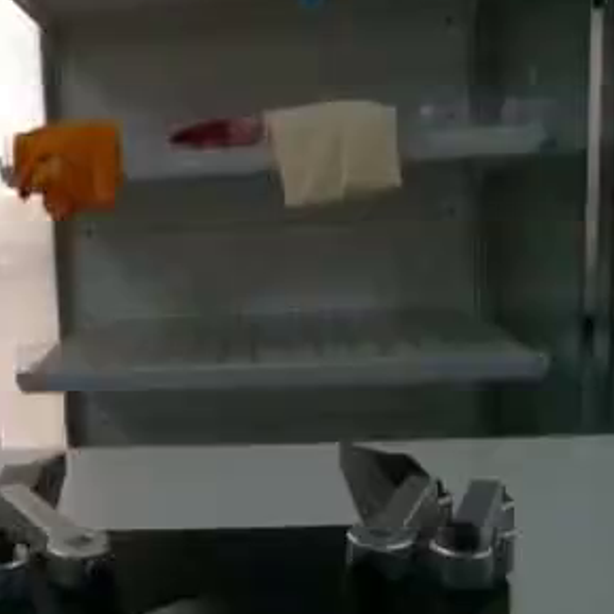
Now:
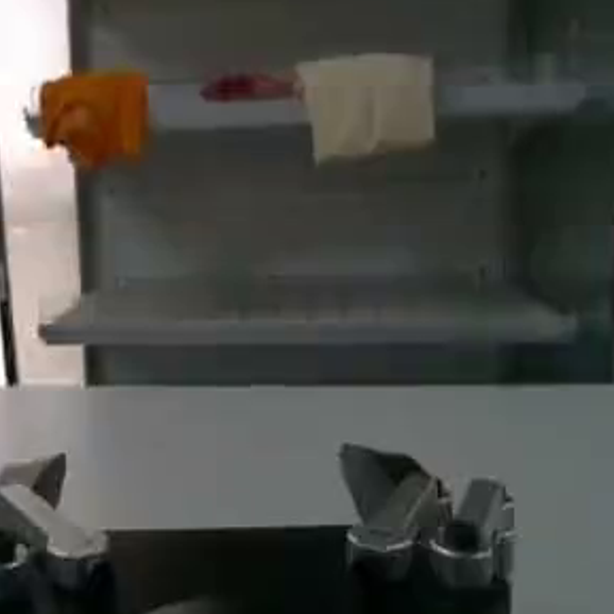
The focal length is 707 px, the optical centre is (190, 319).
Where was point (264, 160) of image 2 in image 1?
[238, 201]
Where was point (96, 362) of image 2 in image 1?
[76, 413]
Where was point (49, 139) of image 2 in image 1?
[24, 189]
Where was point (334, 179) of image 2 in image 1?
[305, 220]
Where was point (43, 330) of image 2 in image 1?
[21, 377]
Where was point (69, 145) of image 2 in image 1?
[43, 194]
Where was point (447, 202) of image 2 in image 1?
[418, 239]
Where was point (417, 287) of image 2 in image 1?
[392, 324]
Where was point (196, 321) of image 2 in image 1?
[173, 366]
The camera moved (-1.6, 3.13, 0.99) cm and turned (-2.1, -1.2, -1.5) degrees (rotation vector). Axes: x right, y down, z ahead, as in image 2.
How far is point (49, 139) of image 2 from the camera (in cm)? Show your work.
Same point in image 1: (24, 189)
Lens distortion: small
Corrected for the turn = (24, 189) rotated by (2.1, 1.2, 1.5) degrees = (42, 159)
Shift in y = 159 - 139 = 20 px
Pixels from centre = 159 - 319 = -160 px
Depth = (focal length × move down - pixels from centre × move ahead) / shift = (707 × 3.13 - (-160) × 0.99) / 20 = (2212.91 - (-158.4)) / 20 = 2371.31 / 20 = 118.6 cm
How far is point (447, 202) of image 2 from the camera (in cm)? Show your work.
Same point in image 1: (418, 239)
Lens distortion: small
Corrected for the turn = (418, 239) rotated by (2.1, 1.2, 1.5) degrees = (438, 218)
Shift in y = 218 - 202 = 16 px
Pixels from centre = 218 - 319 = -101 px
Depth = (focal length × move down - pixels from centre × move ahead) / shift = (707 × 3.13 - (-101) × 0.99) / 16 = (2212.91 - (-99.99)) / 16 = 2312.9 / 16 = 144.6 cm
